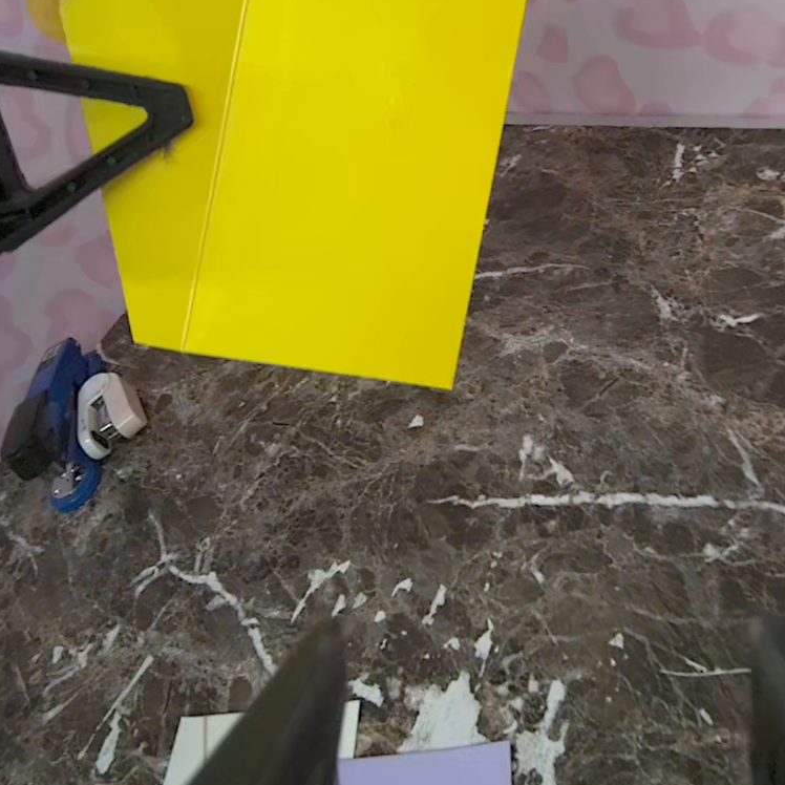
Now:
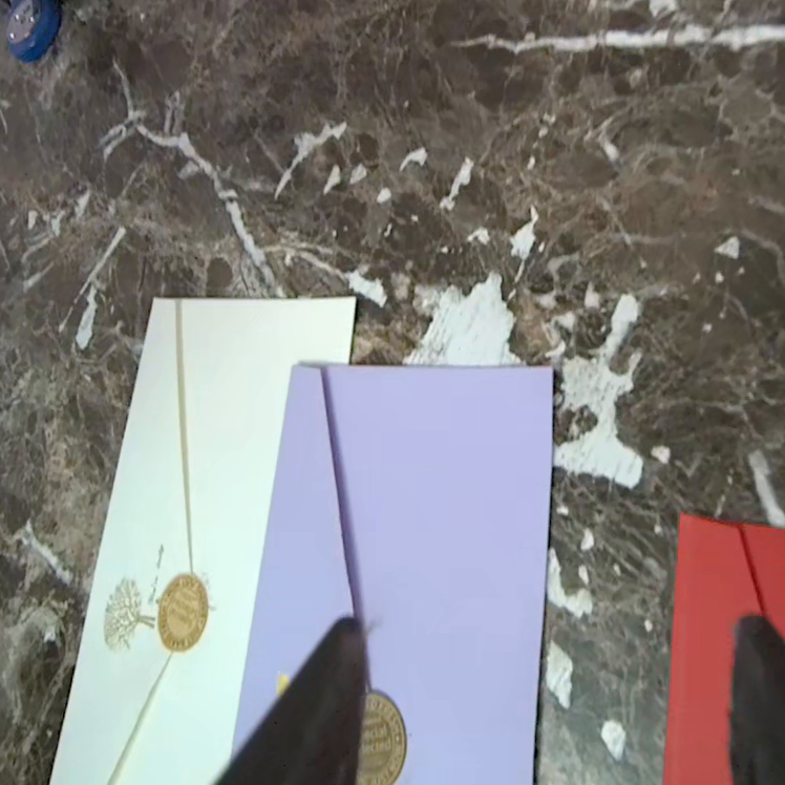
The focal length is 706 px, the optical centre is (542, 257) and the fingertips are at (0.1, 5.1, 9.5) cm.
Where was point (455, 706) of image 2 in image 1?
out of view
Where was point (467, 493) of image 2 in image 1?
out of view
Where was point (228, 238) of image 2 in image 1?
[249, 659]
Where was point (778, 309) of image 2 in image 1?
[649, 681]
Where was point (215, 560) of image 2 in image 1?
out of view
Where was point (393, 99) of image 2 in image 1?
[385, 542]
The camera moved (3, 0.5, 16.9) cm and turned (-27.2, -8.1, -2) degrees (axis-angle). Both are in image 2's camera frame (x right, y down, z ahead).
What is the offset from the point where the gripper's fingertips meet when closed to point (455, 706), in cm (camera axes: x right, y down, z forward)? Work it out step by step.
Same point in image 1: out of view, so can't triangulate
Estimated depth ≈ 21.5 cm
Right of the camera ≈ -2.6 cm
Down from the camera ≈ 12.8 cm
Offset = (right, down, depth) - fingertips = (-2.6, 12.8, 21.5) - (0.1, 5.1, 9.5) = (-2.7, 7.7, 12.0) cm
Would closing now pinch that exact spot? no
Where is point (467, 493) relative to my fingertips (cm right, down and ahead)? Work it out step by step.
Same point in image 1: out of view, so can't triangulate
Estimated depth ≈ 23.2 cm
Right of the camera ≈ -2.5 cm
Down from the camera ≈ 7.2 cm
Offset = (right, down, depth) - fingertips = (-2.5, 7.2, 23.2) - (0.1, 5.1, 9.5) = (-2.6, 2.1, 13.7) cm
Would closing now pinch that exact spot? no
